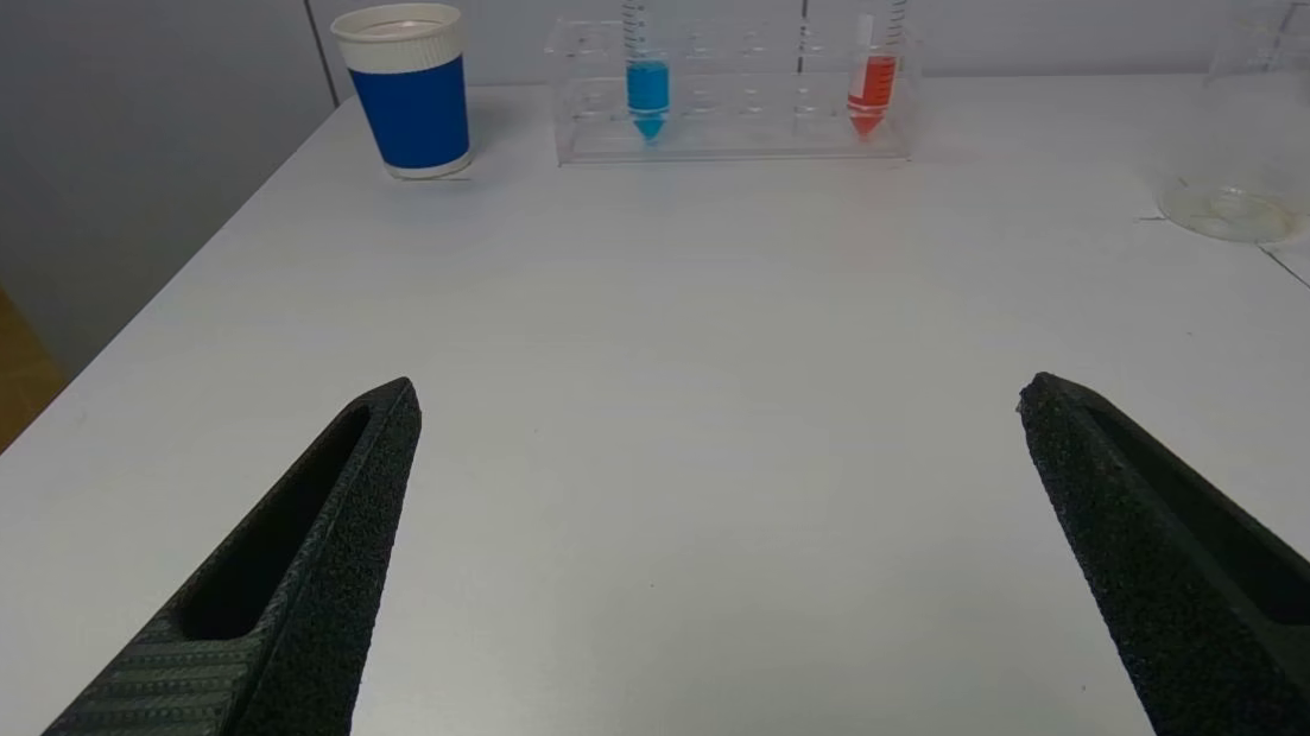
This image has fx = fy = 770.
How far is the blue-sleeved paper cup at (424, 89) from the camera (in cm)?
46.5
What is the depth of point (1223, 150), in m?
0.504
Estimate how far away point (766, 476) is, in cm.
29.4
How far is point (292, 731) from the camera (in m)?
0.076
